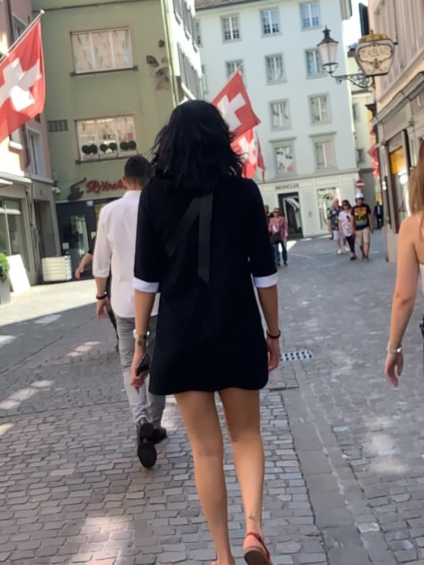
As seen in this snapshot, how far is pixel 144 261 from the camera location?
3.02 m

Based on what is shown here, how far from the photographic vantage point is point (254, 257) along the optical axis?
3013mm

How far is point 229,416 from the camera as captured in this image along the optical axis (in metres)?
3.11

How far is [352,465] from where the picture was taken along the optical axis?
14.6ft

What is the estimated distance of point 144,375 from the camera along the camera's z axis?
3.13m

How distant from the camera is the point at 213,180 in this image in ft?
9.59

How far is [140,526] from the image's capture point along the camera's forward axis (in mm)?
3827

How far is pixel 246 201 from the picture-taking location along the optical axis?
2981mm
